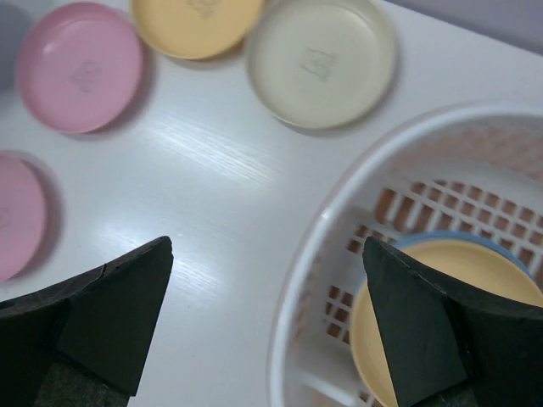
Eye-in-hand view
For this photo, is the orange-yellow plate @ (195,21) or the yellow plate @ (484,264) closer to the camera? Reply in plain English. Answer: The yellow plate is nearer the lens.
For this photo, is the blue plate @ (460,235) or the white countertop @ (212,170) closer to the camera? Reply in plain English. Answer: The blue plate is nearer the lens.
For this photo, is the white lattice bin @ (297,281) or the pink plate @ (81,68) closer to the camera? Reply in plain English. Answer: The white lattice bin is nearer the lens.
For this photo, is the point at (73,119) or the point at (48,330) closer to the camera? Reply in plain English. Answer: The point at (48,330) is nearer the lens.
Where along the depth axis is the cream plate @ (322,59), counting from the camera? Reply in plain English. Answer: Estimated at 45.4 cm.
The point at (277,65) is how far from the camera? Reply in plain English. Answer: It's about 46.1 cm away.
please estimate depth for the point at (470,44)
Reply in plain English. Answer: 43.2 cm or so.
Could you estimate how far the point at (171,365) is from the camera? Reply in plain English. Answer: About 46.1 cm.
